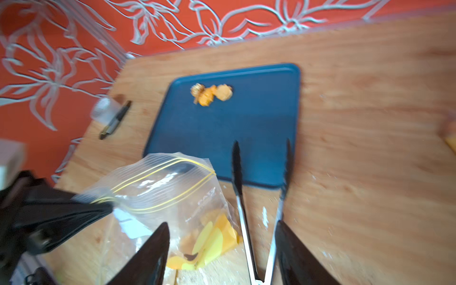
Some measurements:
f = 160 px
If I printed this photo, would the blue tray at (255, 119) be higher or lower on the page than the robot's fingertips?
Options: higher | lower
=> higher
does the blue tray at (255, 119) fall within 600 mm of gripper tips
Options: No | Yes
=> Yes
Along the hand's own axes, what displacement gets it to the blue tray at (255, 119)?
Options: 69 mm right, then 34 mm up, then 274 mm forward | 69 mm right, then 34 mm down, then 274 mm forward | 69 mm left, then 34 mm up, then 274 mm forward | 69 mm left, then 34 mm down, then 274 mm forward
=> 69 mm right, then 34 mm down, then 274 mm forward
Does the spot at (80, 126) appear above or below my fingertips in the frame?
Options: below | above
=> above
